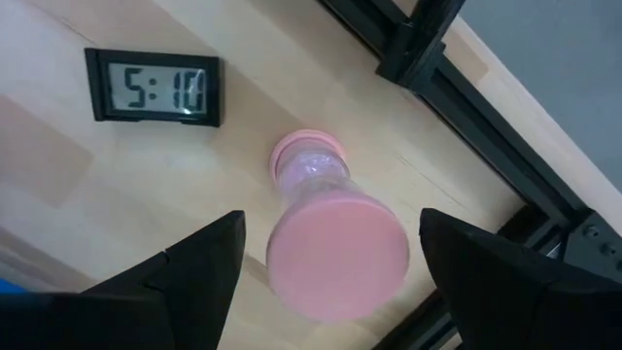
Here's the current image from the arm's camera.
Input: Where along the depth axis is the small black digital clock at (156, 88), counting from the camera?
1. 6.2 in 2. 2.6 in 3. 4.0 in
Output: 1
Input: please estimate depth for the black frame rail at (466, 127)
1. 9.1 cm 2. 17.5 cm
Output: 2
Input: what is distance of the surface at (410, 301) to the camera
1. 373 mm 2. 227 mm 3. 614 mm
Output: 2
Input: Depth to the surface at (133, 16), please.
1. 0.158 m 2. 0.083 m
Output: 1
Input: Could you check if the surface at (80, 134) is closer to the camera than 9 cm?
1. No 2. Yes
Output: 1
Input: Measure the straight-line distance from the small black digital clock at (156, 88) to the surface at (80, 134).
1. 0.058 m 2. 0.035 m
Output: 1
